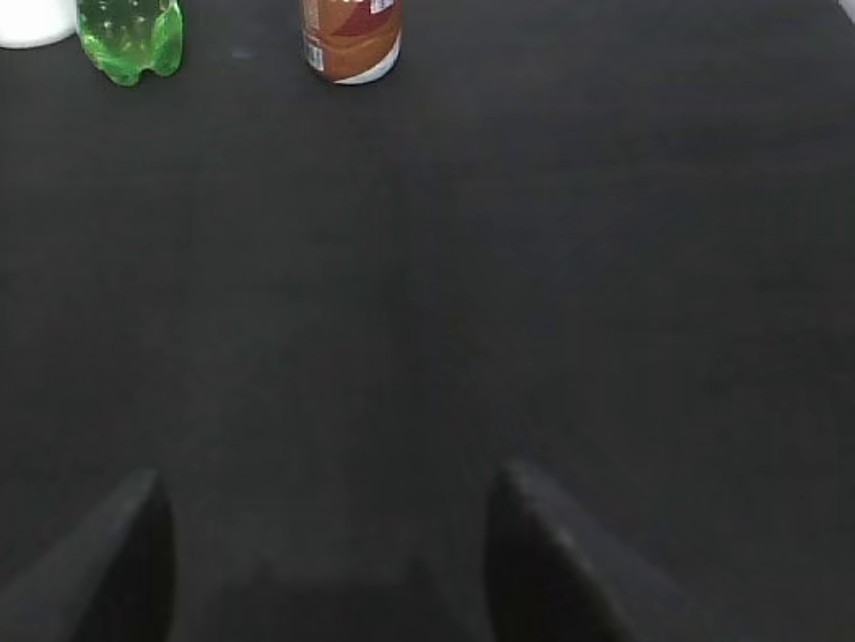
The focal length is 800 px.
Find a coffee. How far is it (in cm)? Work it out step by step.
Location: (348, 36)
Endpoints: (303, 43), (400, 43)
Size in pixels = 400 - 303 = 97 px
Real size ~ 5.3 cm
Distance = focal length * real size / size in pixels = 800 * 5.3 / 97 = 43.7 cm
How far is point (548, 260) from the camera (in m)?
0.360
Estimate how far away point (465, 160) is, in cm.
40.4
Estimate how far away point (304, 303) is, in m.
0.360
